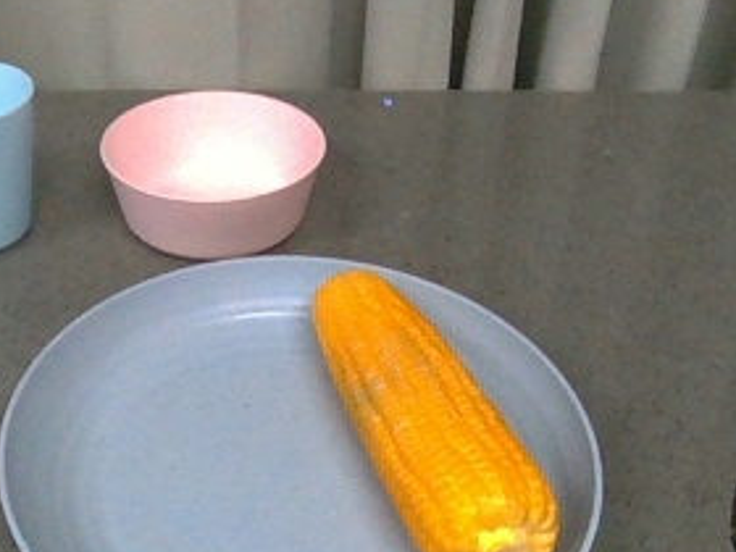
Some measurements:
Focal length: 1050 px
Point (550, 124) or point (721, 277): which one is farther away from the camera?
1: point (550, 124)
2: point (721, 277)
1
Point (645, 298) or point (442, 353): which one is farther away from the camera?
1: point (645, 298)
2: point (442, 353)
1
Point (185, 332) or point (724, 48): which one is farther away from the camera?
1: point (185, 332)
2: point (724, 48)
2
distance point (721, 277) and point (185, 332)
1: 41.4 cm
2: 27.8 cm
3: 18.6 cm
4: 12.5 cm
2
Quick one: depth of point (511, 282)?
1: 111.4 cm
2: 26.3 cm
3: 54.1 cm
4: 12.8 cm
3
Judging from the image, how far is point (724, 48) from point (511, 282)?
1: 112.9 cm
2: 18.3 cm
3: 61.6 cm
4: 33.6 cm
4
